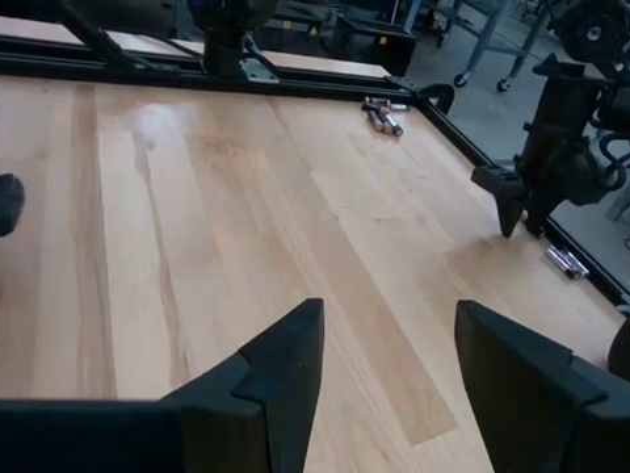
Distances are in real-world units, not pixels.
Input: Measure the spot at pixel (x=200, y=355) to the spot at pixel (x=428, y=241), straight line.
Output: approximately 29.5 cm
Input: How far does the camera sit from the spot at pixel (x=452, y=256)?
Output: approximately 48.7 cm
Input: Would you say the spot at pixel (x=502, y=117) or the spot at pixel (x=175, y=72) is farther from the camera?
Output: the spot at pixel (x=502, y=117)
